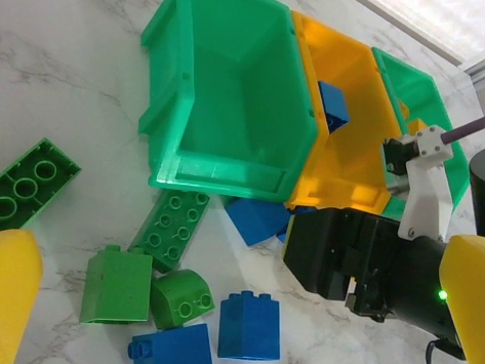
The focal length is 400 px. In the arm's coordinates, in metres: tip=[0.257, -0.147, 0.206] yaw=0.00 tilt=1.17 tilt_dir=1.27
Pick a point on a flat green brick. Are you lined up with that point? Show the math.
Flat green brick: pixel (21, 185)
Going straight down, the gripper lands at: (45, 323)
Error right in the image ~ -0.037 m
Error up in the image ~ 0.072 m
Image right, in the arm's axes = (cos(yaw), sin(yaw)) = (cos(0.00), sin(0.00)) = (1.000, 0.000)
Image up, in the arm's axes = (-sin(yaw), cos(yaw)) = (0.000, 1.000)
Move = error right * image right + error up * image up = -0.037 * (1.000, 0.000) + 0.072 * (0.000, 1.000) = (-0.037, 0.072) m
Target = tip + move = (0.257, -0.147) + (-0.037, 0.072) = (0.220, -0.075) m
Length of the move = sqrt((-0.037)**2 + 0.072**2) = 0.081 m
Lined up (within 0.02 m)? 0.081 >= 0.02, so no
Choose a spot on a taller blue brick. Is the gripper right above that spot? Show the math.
Taller blue brick: pixel (249, 326)
Going straight down, the gripper lands at: (45, 323)
Error right in the image ~ 0.124 m
Error up in the image ~ 0.006 m
Image right, in the arm's axes = (cos(yaw), sin(yaw)) = (cos(0.00), sin(0.00)) = (1.000, 0.000)
Image up, in the arm's axes = (-sin(yaw), cos(yaw)) = (0.000, 1.000)
Move = error right * image right + error up * image up = 0.124 * (1.000, 0.000) + 0.006 * (0.000, 1.000) = (0.124, 0.006) m
Target = tip + move = (0.257, -0.147) + (0.124, 0.006) = (0.381, -0.141) m
Length of the move = sqrt(0.124**2 + 0.006**2) = 0.124 m
Lined up (within 0.02 m)? 0.124 >= 0.02, so no
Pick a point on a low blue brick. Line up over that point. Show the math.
Low blue brick: pixel (171, 355)
Going straight down, the gripper lands at: (45, 323)
Error right in the image ~ 0.067 m
Error up in the image ~ -0.014 m
Image right, in the arm's axes = (cos(yaw), sin(yaw)) = (cos(0.00), sin(0.00)) = (1.000, 0.000)
Image up, in the arm's axes = (-sin(yaw), cos(yaw)) = (0.000, 1.000)
Move = error right * image right + error up * image up = 0.067 * (1.000, 0.000) + (-0.014) * (0.000, 1.000) = (0.067, -0.014) m
Target = tip + move = (0.257, -0.147) + (0.067, -0.014) = (0.324, -0.161) m
Length of the move = sqrt(0.067**2 + (-0.014)**2) = 0.068 m
Already lined up (within 0.02 m)? 0.068 >= 0.02, so no
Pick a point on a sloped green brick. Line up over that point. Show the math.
Sloped green brick: pixel (117, 285)
Going straight down, the gripper lands at: (45, 323)
Error right in the image ~ 0.028 m
Error up in the image ~ 0.021 m
Image right, in the arm's axes = (cos(yaw), sin(yaw)) = (cos(0.00), sin(0.00)) = (1.000, 0.000)
Image up, in the arm's axes = (-sin(yaw), cos(yaw)) = (0.000, 1.000)
Move = error right * image right + error up * image up = 0.028 * (1.000, 0.000) + 0.021 * (0.000, 1.000) = (0.028, 0.021) m
Target = tip + move = (0.257, -0.147) + (0.028, 0.021) = (0.285, -0.126) m
Length of the move = sqrt(0.028**2 + 0.021**2) = 0.035 m
Already lined up (within 0.02 m)? 0.035 >= 0.02, so no
